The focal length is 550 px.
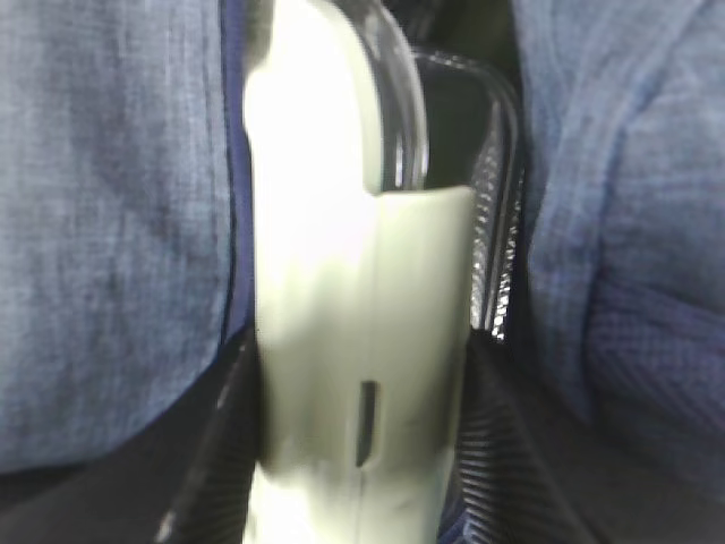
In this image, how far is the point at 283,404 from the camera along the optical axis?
97 millimetres

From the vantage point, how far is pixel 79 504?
6.2 centimetres

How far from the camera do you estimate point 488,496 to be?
0.088 meters

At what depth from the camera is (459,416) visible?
10.5cm

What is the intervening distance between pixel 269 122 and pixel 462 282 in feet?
0.144

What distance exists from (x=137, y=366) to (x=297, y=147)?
0.057 metres

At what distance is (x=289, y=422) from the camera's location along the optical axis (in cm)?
9.8

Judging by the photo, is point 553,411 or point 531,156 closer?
point 553,411

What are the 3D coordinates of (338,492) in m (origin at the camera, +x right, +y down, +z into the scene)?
(-0.005, 0.043, 0.100)

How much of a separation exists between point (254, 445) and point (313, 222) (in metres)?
0.041

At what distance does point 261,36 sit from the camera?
3.74 inches

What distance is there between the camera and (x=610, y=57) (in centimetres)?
10.4

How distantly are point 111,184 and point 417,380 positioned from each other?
64 millimetres

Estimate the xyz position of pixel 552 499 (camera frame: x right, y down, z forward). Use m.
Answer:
(0.021, 0.028, 0.063)

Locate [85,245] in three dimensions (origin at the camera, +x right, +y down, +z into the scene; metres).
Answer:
(-0.050, -0.001, 0.101)

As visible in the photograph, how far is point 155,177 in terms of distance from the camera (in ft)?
0.333

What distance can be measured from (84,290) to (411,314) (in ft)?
0.199

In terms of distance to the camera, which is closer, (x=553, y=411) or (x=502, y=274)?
(x=553, y=411)

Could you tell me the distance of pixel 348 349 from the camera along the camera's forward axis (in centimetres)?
9.2

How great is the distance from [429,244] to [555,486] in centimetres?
4.1
